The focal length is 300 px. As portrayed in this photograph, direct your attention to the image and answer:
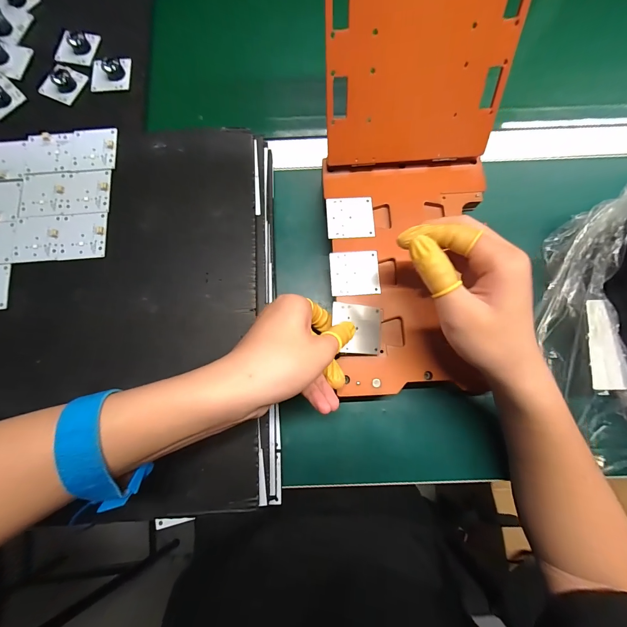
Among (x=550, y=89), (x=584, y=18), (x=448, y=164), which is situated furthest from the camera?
(x=550, y=89)

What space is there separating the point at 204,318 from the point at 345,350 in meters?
0.130

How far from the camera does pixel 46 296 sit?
0.275m

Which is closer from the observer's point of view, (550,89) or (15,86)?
(15,86)

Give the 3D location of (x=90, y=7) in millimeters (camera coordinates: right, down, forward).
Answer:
(-284, -391, 378)

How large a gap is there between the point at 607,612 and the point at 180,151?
1.716ft

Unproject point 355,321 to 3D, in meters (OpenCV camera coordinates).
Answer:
(0.039, 0.007, 0.269)

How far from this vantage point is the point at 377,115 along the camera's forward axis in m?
0.275

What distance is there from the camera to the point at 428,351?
0.278 m

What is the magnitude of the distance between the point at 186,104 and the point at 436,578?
2.095ft

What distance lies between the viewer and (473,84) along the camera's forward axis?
26.3 centimetres

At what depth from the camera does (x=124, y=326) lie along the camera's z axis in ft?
0.880

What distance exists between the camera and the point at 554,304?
30.1 centimetres

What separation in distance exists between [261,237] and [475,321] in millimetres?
205

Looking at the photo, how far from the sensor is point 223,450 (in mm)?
247

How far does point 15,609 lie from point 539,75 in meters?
1.727

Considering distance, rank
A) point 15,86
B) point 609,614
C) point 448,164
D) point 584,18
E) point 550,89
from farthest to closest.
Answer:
point 550,89 → point 584,18 → point 15,86 → point 448,164 → point 609,614

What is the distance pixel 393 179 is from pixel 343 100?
0.089 m

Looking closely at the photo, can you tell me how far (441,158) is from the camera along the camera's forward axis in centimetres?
30.4

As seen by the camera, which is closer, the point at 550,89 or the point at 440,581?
the point at 440,581

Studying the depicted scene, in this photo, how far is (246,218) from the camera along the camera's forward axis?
0.286m

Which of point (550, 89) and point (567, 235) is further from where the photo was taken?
point (550, 89)

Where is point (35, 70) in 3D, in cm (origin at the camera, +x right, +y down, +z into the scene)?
(-33.9, -29.6, 36.1)
